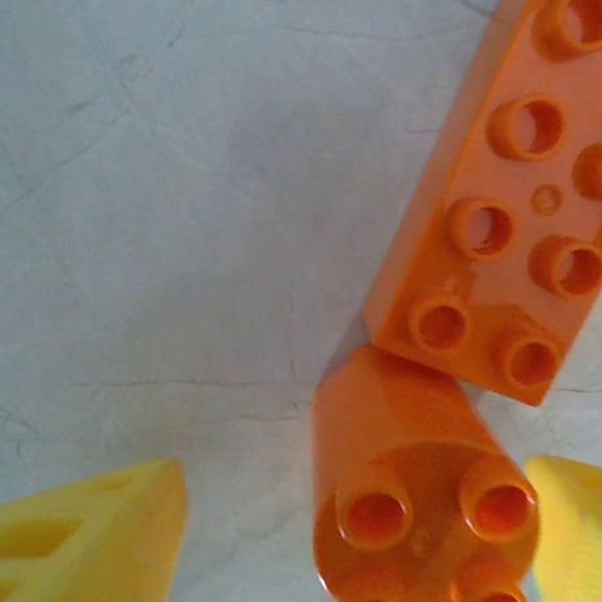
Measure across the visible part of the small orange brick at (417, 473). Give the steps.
Real size ≈ 2.9 cm
Edges: (313, 473), (521, 473)
Size in the image = 521 − 313 = 208 px
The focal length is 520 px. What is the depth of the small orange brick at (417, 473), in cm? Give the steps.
Distance = focal length × real size / size in the image = 520 × 2.9 / 208 = 7.2 cm
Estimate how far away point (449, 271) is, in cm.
8.1
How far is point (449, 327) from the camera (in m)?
0.082
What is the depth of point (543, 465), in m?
0.086
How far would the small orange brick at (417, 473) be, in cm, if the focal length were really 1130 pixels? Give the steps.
Distance = focal length × real size / size in the image = 1130 × 2.9 / 208 = 15.8 cm
